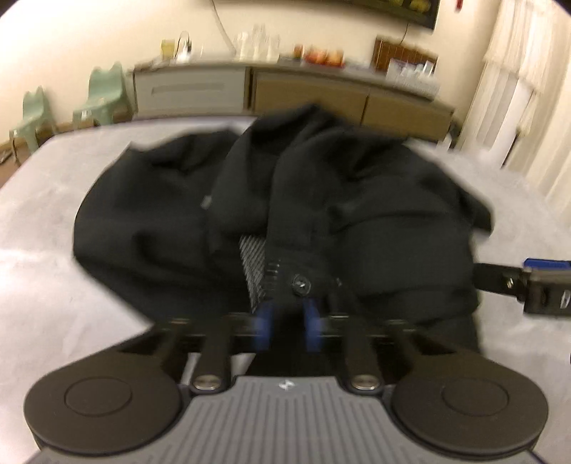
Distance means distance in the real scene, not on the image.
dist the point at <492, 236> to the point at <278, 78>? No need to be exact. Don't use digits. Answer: one hundred eighteen centimetres
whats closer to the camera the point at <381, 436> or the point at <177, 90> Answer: the point at <381, 436>
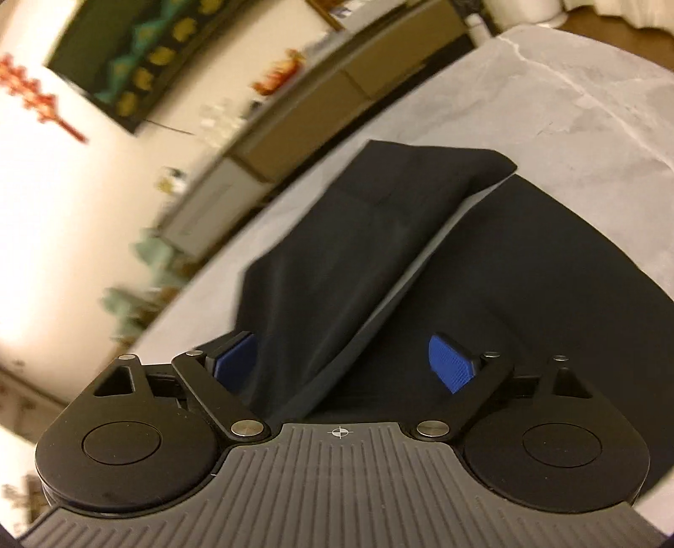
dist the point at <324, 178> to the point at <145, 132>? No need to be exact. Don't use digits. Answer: one hundred fifty-two centimetres
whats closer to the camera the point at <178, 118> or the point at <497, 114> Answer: the point at <497, 114>
